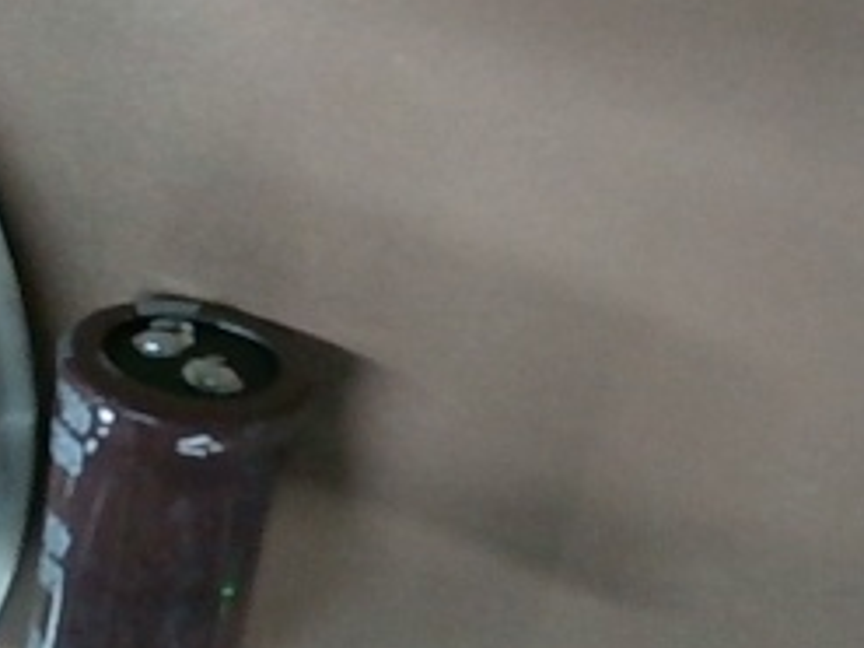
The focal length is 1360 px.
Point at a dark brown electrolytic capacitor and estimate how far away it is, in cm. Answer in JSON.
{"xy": [176, 394], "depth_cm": 15.5}
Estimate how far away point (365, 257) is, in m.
0.17
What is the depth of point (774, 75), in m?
0.16
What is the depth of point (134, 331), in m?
0.17
